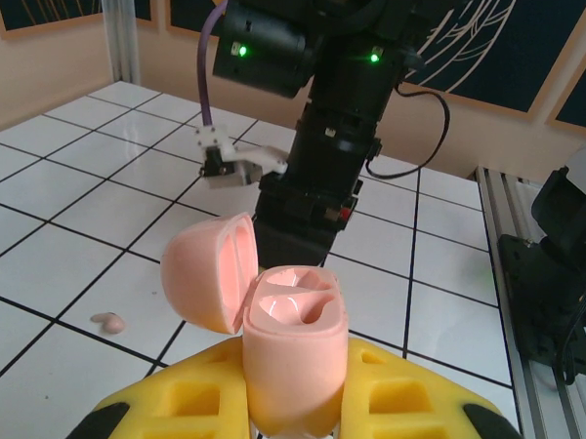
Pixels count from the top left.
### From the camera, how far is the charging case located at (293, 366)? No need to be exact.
Around 66 mm.

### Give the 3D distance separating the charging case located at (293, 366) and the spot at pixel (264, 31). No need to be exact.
Looks like 221 mm.

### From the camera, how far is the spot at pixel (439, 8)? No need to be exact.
Close to 218 mm.

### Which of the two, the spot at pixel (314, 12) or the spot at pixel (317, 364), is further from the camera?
The spot at pixel (314, 12) is farther.

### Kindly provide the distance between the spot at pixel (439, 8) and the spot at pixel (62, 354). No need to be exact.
roughly 362 mm

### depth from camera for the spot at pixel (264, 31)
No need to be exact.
235 mm from the camera.

